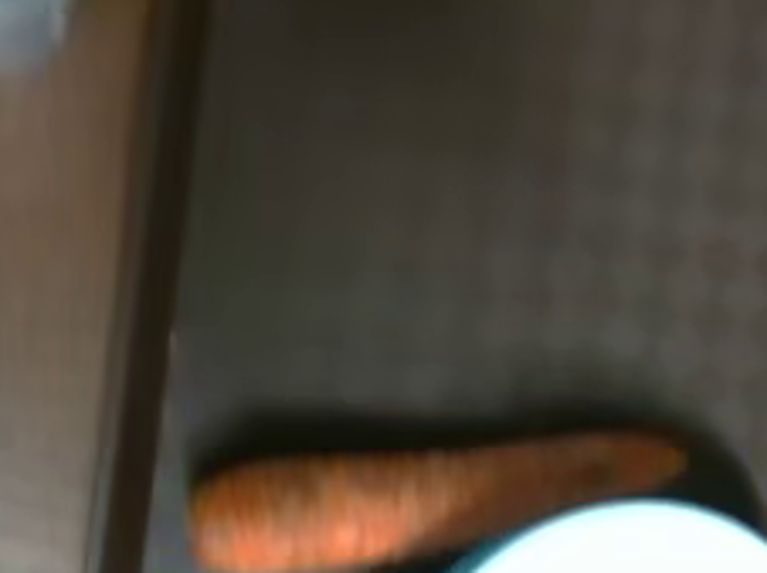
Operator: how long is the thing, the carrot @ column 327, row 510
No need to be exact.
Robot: 127 millimetres.
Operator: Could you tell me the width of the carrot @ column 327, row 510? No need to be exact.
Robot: 23 millimetres.
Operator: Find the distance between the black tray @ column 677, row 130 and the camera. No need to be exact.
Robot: 303 millimetres.
